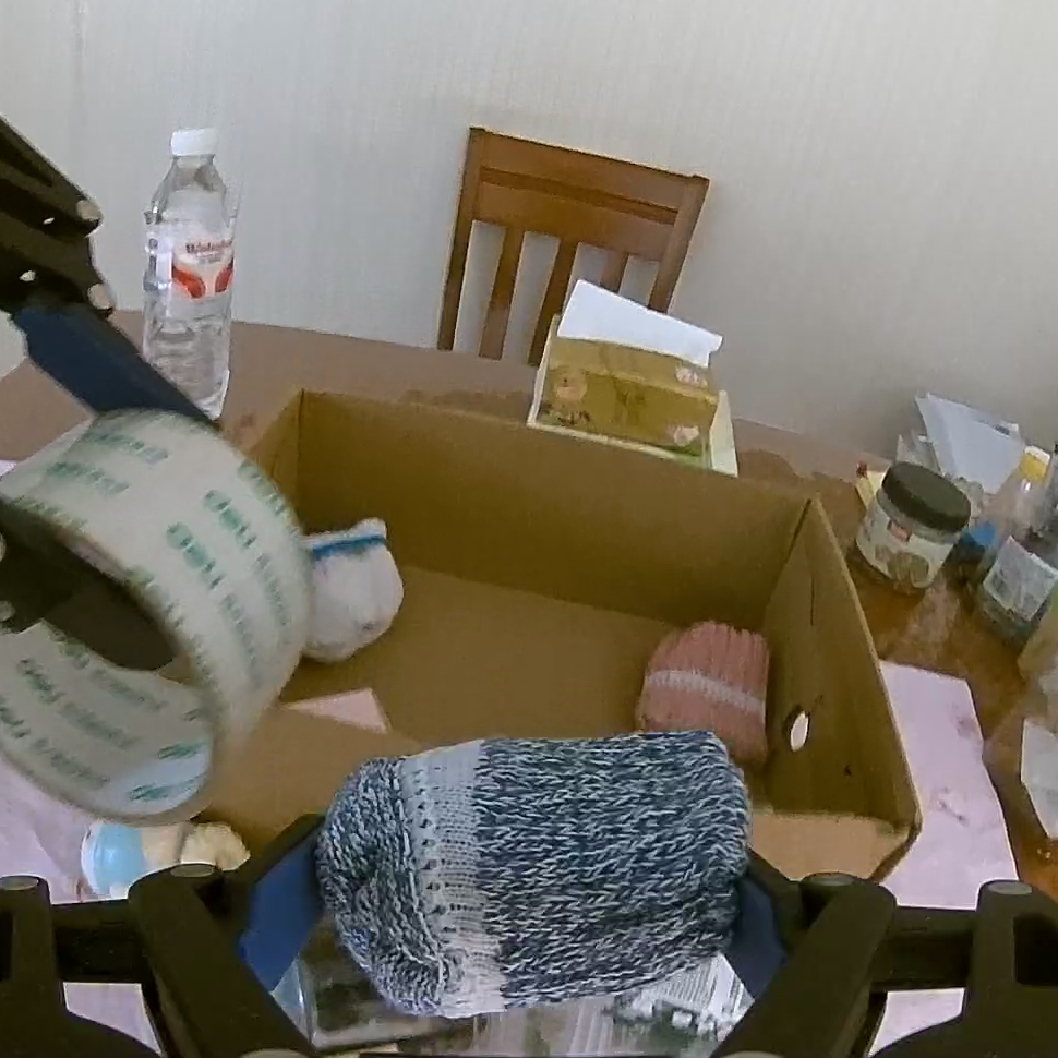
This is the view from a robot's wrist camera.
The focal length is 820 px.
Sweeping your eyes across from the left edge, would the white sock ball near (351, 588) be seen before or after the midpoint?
before
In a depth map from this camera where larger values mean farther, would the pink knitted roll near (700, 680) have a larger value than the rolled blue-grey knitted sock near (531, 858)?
yes
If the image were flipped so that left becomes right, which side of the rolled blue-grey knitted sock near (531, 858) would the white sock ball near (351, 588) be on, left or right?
right
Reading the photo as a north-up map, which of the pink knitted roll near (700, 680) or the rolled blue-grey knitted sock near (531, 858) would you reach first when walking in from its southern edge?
the rolled blue-grey knitted sock
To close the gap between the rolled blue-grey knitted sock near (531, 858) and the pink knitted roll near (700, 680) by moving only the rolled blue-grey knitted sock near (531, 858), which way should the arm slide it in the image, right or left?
right
